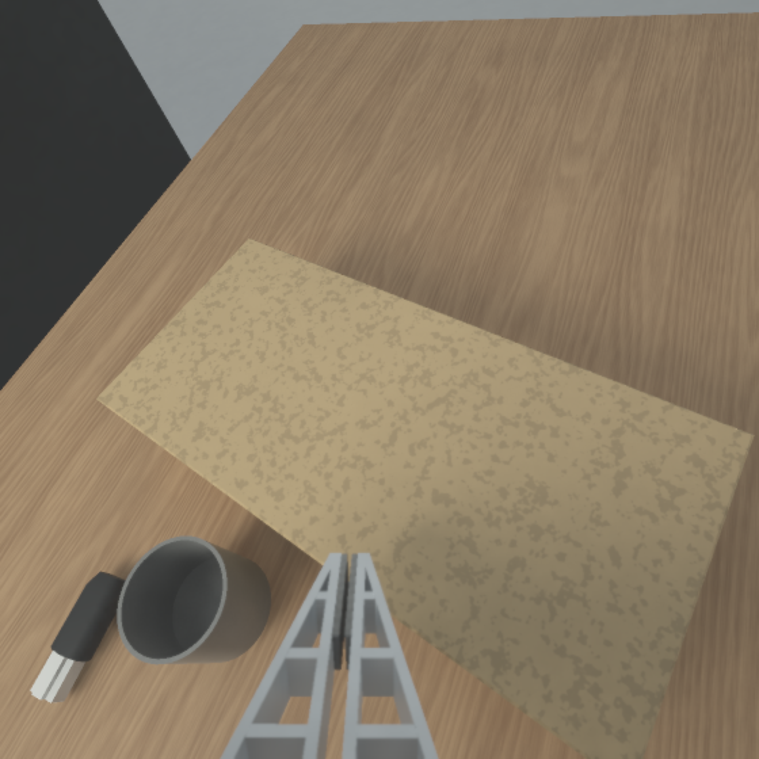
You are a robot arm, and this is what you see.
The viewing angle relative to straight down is 32°.
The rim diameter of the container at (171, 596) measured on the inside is 4 cm.
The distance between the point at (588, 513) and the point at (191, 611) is 15 cm.
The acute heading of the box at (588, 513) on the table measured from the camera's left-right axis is 34°.
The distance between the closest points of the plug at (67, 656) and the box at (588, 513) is 5 cm.
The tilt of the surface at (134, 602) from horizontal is 90°.
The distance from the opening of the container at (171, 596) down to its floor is 3 cm.
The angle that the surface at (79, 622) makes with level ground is 1°.
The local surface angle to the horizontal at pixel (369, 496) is 0°.
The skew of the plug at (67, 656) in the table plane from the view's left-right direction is 71°.
